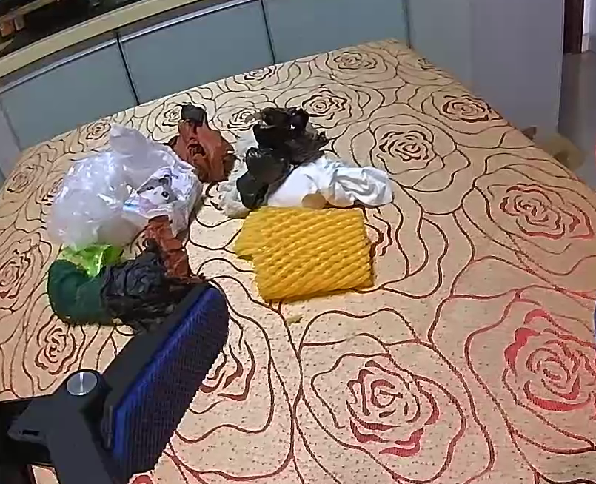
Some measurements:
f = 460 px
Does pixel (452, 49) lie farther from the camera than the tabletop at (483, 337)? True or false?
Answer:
True.
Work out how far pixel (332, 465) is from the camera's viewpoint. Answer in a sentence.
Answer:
The distance from the camera to pixel (332, 465) is 8.6 inches.
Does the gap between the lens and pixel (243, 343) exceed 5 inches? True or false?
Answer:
True.
